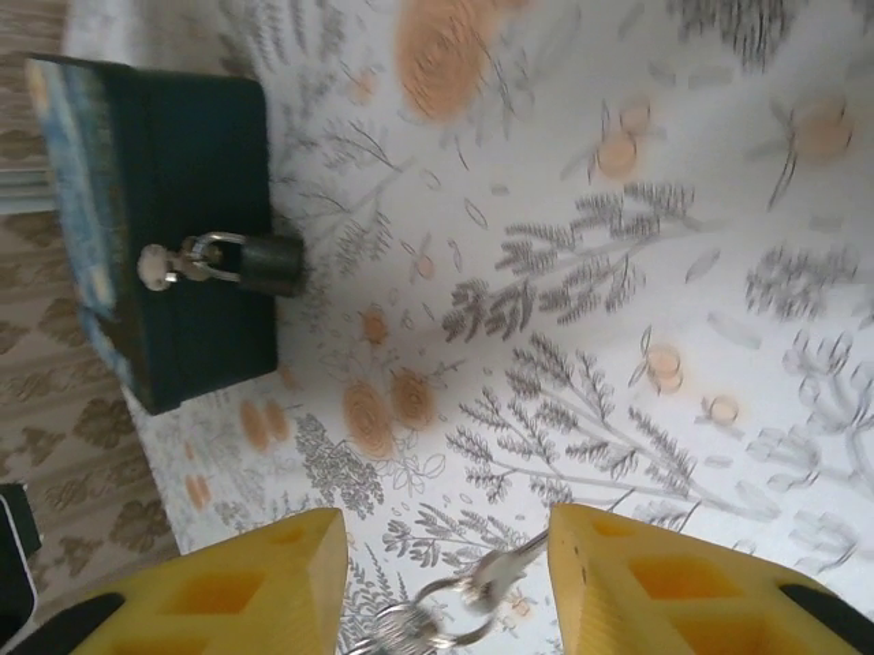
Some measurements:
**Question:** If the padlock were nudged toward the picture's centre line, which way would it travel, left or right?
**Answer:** Right

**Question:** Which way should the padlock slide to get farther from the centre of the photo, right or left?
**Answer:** Left

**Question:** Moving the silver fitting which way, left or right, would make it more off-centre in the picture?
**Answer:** Left

